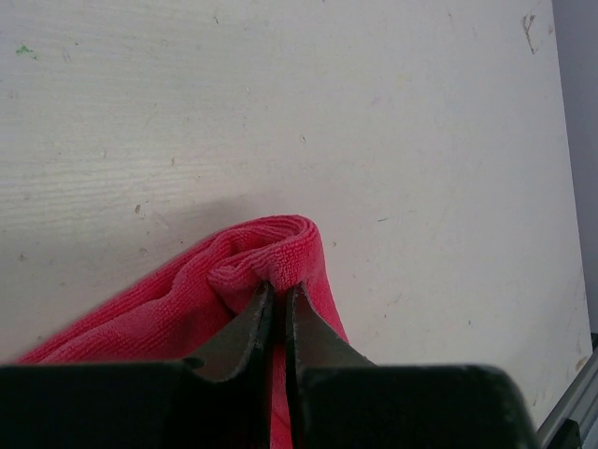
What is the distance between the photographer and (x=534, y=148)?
420mm

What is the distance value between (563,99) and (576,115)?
2.9cm

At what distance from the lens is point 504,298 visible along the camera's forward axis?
0.360 metres

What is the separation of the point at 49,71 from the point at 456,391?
17.3 cm

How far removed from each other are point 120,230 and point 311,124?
4.81 inches

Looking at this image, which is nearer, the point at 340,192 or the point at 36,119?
the point at 36,119

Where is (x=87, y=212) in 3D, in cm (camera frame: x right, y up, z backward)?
(-8.8, 0.6, -14.6)

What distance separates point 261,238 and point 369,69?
0.530ft

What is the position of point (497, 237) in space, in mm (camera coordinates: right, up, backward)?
(189, -9, -355)

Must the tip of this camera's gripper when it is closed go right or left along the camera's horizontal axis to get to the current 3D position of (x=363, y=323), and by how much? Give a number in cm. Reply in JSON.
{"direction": "right", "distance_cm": 4.6}

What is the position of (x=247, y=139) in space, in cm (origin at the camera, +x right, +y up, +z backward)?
(-3.1, 4.6, -19.2)

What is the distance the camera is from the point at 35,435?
30mm

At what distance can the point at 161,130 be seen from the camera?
16.5 cm

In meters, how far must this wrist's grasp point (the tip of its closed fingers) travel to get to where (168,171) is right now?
0.076

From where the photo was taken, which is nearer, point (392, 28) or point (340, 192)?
point (340, 192)

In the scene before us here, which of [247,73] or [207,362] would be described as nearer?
[207,362]

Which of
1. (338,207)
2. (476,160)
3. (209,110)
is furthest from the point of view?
(476,160)

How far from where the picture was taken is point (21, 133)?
0.134 m

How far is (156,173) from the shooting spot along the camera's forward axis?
0.535ft

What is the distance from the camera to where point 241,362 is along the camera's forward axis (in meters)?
0.073

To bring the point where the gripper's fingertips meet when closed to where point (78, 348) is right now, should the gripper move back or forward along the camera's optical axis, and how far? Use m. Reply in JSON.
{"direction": "back", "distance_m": 0.020}

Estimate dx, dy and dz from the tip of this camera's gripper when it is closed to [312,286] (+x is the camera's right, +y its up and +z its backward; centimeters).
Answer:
(1.1, 0.0, 0.0)

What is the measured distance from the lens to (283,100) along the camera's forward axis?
8.14 inches

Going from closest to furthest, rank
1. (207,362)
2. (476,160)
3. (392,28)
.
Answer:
(207,362) → (392,28) → (476,160)

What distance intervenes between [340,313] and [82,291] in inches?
5.56

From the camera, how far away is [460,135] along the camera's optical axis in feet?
1.053

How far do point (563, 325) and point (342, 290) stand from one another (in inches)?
15.22
